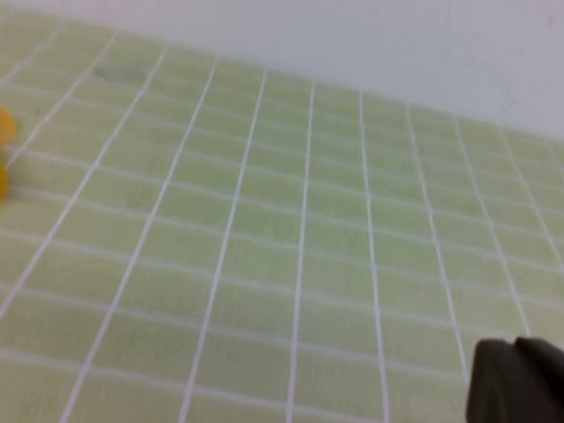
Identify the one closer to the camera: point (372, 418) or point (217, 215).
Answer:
Point (372, 418)
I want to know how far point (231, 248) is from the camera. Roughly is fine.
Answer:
37 cm
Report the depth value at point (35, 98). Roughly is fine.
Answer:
44 cm
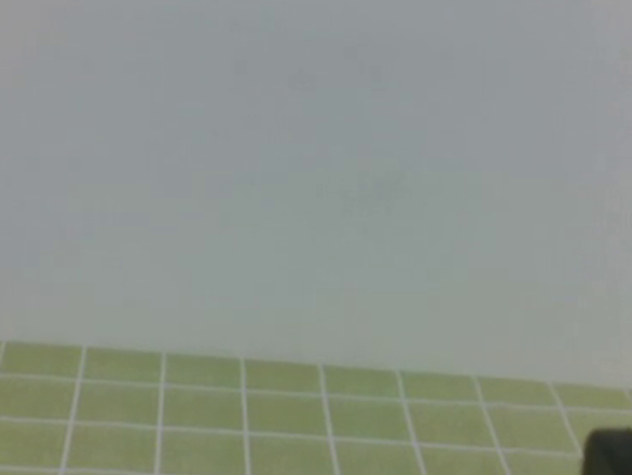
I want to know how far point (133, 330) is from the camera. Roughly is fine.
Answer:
60 cm
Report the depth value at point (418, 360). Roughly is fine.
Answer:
63 cm
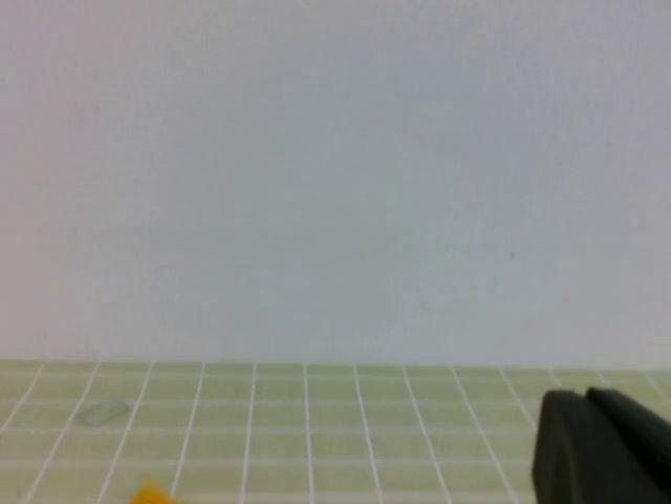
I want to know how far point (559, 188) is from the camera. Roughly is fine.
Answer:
58 cm
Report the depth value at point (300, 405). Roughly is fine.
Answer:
57 cm
